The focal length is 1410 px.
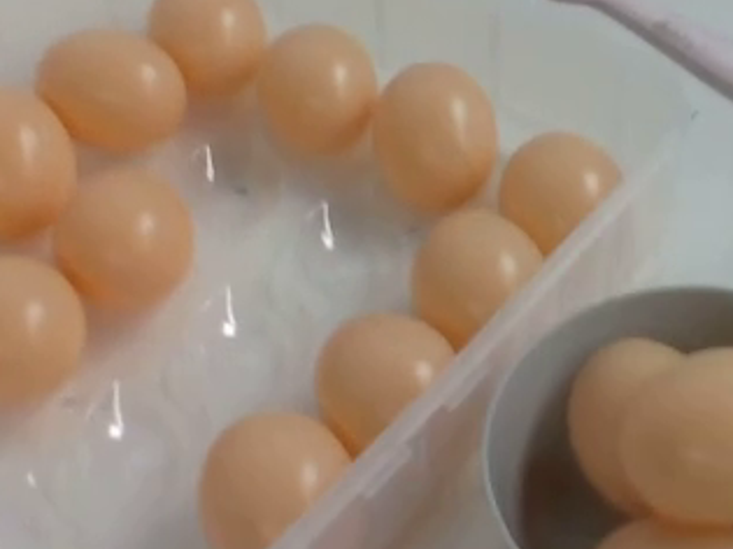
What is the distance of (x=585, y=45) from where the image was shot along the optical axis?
47.0cm

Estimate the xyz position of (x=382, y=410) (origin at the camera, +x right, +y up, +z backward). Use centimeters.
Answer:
(0.4, -3.7, -38.0)

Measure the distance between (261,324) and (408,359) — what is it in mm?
80

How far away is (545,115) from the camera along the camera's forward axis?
1.634 feet

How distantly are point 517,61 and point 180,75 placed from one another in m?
0.118

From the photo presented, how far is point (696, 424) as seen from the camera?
0.333m

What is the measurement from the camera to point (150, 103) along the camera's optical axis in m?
0.478

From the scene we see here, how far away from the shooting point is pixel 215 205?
493 millimetres

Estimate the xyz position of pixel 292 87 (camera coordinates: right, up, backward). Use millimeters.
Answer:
(-25, 64, -484)

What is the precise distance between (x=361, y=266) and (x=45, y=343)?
0.107m

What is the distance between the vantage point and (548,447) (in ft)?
1.285

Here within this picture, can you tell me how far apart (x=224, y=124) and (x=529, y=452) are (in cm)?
19.1

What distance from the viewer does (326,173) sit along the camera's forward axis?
19.75 inches

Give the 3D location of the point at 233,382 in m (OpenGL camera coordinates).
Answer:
(-0.040, -0.033, -0.434)

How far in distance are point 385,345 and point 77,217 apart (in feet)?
0.371

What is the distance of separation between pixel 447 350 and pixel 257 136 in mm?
146

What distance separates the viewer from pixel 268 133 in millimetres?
513

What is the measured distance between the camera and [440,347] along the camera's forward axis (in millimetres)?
397
